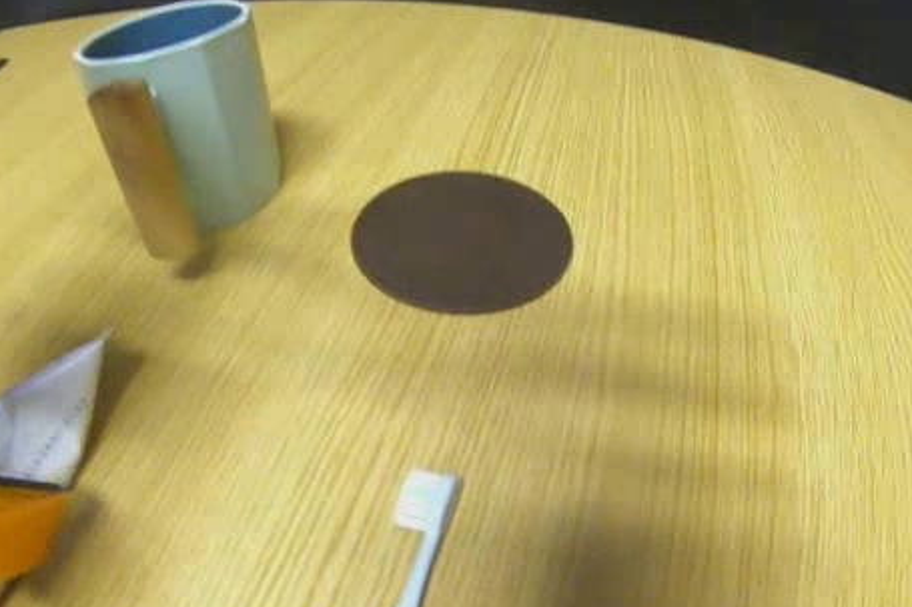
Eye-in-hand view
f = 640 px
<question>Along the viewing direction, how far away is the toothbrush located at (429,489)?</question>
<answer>7.4 inches</answer>
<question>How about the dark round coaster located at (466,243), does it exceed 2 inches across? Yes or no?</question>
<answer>yes</answer>
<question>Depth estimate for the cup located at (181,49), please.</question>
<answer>7.7 inches</answer>
